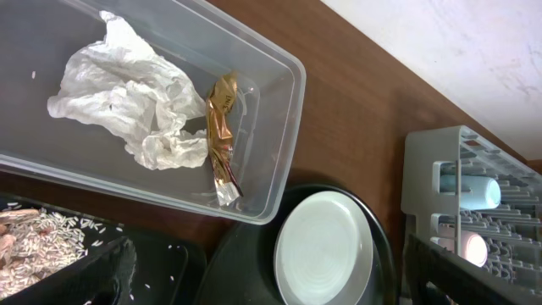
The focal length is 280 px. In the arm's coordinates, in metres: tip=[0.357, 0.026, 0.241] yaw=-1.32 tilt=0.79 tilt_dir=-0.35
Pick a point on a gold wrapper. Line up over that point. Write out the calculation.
Gold wrapper: at (221, 100)
Where the gripper would land: (158, 214)
Offset right in the picture ≈ 0.055 m
Offset up in the picture ≈ 0.135 m
Picture right, in the arm's axes = (cos(yaw), sin(yaw)) = (cos(-1.32), sin(-1.32)) = (0.248, -0.969)
Picture up, in the arm's axes = (-sin(yaw), cos(yaw)) = (0.969, 0.248)
Move = offset right * picture right + offset up * picture up = 0.055 * (0.248, -0.969) + 0.135 * (0.969, 0.248) = (0.144, -0.020) m
Goal = tip + move = (0.357, 0.026) + (0.144, -0.020) = (0.501, 0.006) m
Distance to move = sqrt(0.144^2 + (-0.020)^2) = 0.145 m
Lined up before the move (within 0.02 m)? 0.145 >= 0.02, so no
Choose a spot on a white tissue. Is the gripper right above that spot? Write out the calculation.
White tissue: at (123, 85)
Where the gripper would land: (158, 214)
Offset right in the picture ≈ -0.049 m
Offset up in the picture ≈ 0.125 m
Picture right, in the arm's axes = (cos(yaw), sin(yaw)) = (cos(-1.32), sin(-1.32)) = (0.248, -0.969)
Picture up, in the arm's axes = (-sin(yaw), cos(yaw)) = (0.969, 0.248)
Move = offset right * picture right + offset up * picture up = -0.049 * (0.248, -0.969) + 0.125 * (0.969, 0.248) = (0.109, 0.078) m
Goal = tip + move = (0.357, 0.026) + (0.109, 0.078) = (0.466, 0.104) m
Distance to move = sqrt(0.109^2 + 0.078^2) = 0.134 m
Lined up (within 0.02 m)? 0.134 >= 0.02, so no
